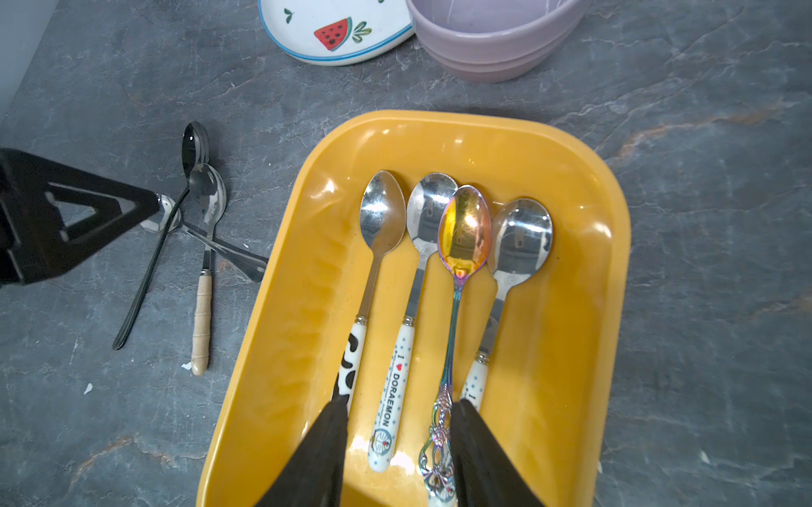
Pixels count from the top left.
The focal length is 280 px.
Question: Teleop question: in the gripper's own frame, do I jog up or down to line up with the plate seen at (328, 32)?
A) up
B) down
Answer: A)

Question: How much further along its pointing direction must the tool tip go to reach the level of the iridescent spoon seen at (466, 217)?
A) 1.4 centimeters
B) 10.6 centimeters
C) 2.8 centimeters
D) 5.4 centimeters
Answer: B)

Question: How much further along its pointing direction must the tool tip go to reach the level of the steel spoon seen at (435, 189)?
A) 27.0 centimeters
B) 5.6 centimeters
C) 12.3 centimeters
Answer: C)

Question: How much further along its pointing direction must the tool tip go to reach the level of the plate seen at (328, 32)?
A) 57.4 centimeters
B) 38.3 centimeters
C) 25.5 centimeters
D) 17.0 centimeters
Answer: C)

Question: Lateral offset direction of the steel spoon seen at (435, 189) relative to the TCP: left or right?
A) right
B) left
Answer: A)

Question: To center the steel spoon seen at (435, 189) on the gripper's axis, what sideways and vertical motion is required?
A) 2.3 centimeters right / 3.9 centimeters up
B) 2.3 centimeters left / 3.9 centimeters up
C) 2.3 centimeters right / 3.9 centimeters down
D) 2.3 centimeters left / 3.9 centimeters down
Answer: A)

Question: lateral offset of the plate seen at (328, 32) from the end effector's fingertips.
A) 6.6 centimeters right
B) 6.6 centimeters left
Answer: B)

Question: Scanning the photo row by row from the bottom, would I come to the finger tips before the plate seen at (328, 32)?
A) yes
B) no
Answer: A)

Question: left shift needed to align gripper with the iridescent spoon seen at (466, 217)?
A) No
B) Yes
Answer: A)

